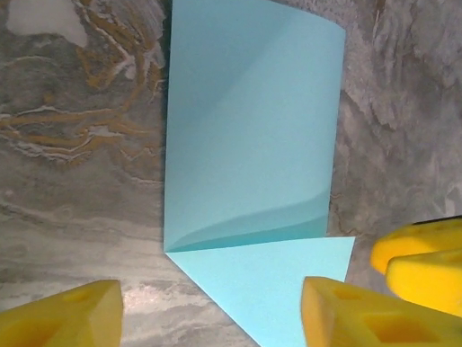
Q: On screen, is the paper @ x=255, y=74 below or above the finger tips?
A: above
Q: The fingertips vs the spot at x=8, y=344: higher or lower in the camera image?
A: higher
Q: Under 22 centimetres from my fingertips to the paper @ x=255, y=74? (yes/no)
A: yes
